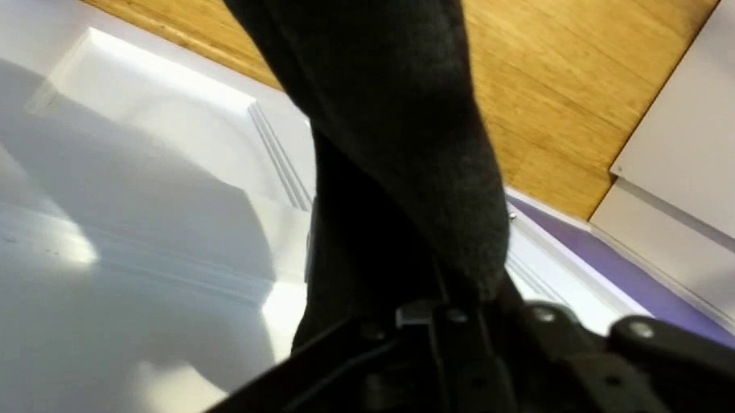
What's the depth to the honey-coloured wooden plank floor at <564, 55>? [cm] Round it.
Its depth is about 146 cm.
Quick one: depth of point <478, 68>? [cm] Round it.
About 141 cm from the camera.
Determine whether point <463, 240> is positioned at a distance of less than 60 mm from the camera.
No
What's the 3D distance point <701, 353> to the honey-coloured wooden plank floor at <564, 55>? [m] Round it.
Estimated: 1.46 m.
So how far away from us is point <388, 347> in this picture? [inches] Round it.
5 in or so.
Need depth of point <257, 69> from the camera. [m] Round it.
Maybe 1.23 m.
